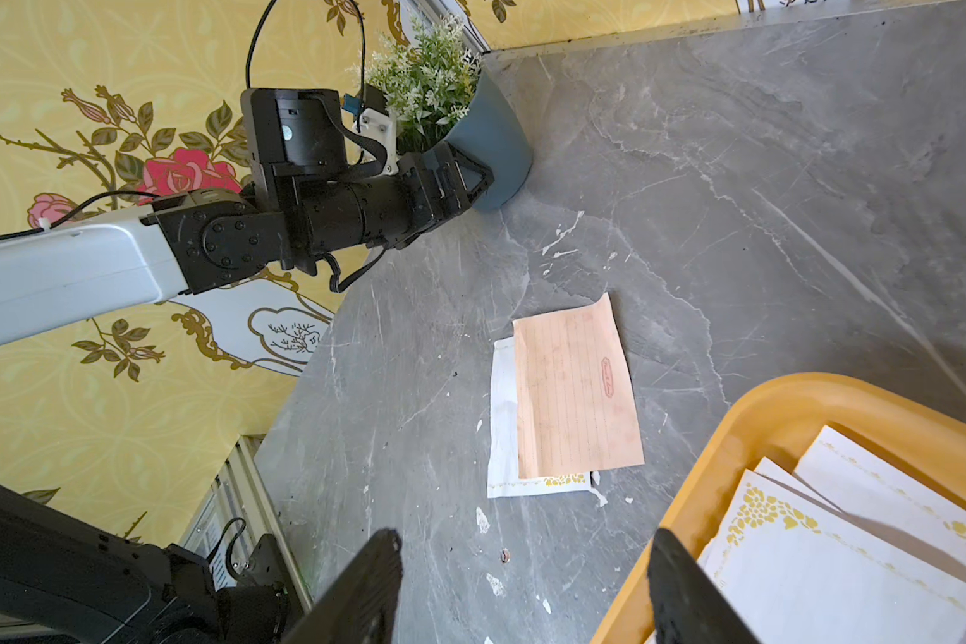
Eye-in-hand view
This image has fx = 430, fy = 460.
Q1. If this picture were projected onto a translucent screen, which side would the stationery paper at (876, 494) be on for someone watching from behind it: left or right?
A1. left

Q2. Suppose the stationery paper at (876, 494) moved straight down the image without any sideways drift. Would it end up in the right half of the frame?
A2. yes

